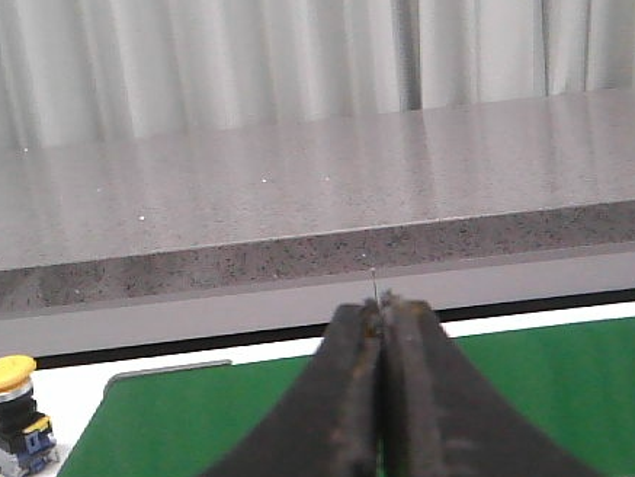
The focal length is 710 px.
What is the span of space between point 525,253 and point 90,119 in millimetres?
747

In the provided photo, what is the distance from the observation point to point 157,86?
1082 millimetres

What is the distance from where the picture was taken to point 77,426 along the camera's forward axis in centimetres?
55.9

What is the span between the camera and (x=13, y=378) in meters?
0.485

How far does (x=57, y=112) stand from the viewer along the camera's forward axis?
1.091 meters

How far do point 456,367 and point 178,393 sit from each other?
0.369 metres

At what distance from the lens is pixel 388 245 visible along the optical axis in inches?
24.06

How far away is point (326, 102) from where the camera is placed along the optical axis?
1.080 meters

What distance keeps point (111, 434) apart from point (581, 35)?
0.887m

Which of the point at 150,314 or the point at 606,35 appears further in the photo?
the point at 606,35

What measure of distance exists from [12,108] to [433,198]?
74.4 centimetres

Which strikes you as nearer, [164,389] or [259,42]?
[164,389]

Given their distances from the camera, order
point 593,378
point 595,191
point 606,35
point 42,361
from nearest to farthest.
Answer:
1. point 593,378
2. point 595,191
3. point 42,361
4. point 606,35

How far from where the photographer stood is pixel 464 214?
606 mm

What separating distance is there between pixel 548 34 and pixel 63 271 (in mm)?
764

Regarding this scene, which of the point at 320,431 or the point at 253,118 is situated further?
the point at 253,118

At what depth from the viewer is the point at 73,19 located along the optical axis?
3.447ft

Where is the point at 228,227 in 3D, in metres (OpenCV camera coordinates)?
(-0.080, -0.010, 0.655)

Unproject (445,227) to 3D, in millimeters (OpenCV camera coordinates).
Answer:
(109, -9, 604)

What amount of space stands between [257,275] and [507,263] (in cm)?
21.9

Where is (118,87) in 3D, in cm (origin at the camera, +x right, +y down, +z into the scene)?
(-29.7, -22.6, 108.7)

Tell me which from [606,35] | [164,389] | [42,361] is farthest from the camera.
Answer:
[606,35]

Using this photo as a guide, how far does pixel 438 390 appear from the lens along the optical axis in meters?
0.088
